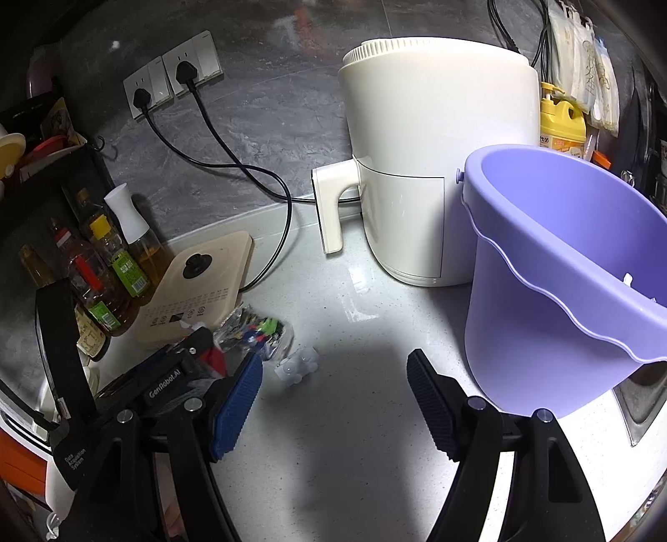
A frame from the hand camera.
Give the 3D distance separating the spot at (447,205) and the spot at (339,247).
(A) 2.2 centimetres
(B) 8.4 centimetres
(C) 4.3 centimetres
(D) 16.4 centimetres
D
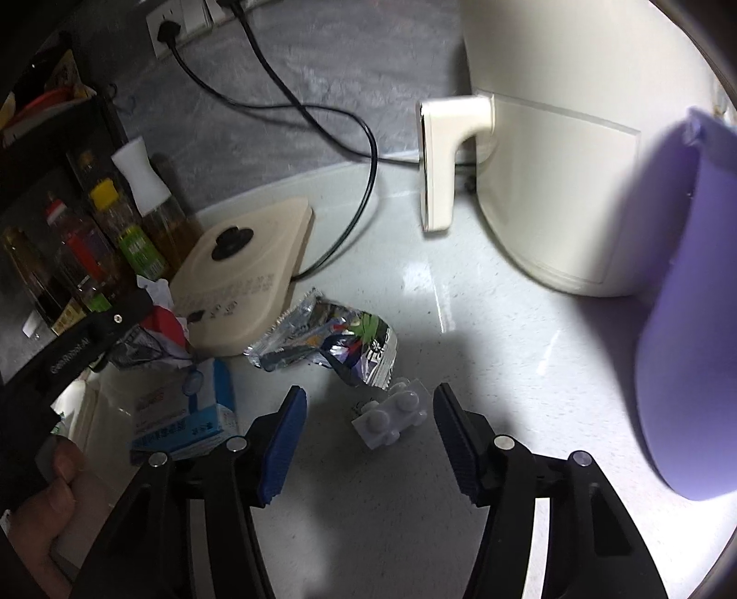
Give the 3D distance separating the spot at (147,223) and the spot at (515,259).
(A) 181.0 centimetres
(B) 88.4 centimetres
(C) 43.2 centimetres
C
